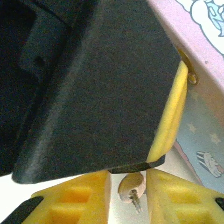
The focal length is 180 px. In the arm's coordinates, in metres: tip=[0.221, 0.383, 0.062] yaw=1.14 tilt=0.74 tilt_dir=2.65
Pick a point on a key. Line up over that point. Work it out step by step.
Key: at (133, 189)
Going straight down, the gripper lands at: (128, 177)
Error right in the picture ≈ 0.003 m
Error up in the picture ≈ -0.005 m
Picture right, in the arm's axes = (cos(yaw), sin(yaw)) = (cos(1.14), sin(1.14)) = (0.418, 0.909)
Picture up, in the arm's axes = (-sin(yaw), cos(yaw)) = (-0.909, 0.418)
Move = error right × picture right + error up × picture up = 0.003 × (0.418, 0.909) + (-0.005) × (-0.909, 0.418) = (0.006, 0.001) m
Goal = tip + move = (0.221, 0.383) + (0.006, 0.001) = (0.227, 0.384) m
Length of the move = √(0.006² + 0.001²) = 0.006 m
Lined up before the move (within 0.02 m)? 0.006 < 0.02, so yes
